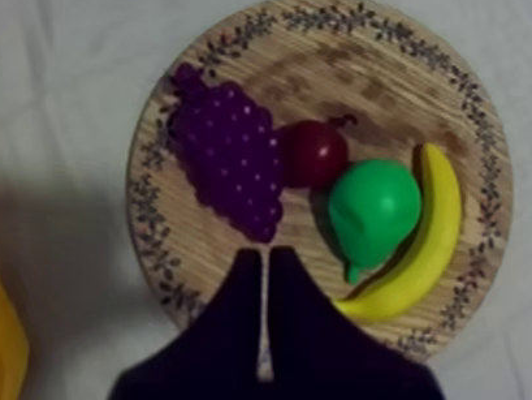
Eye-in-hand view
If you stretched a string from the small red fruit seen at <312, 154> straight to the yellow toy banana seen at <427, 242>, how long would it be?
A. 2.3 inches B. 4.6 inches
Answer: B.
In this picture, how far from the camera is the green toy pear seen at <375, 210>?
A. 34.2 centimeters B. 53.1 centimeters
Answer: A.
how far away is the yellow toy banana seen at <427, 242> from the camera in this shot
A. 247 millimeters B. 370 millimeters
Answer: B.
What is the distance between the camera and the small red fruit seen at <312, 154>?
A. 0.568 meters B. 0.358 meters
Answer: B.
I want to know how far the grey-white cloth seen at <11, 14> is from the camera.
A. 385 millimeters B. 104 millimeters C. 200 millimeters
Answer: A.
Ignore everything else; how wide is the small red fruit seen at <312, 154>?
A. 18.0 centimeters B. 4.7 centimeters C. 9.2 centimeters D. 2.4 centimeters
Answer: B.
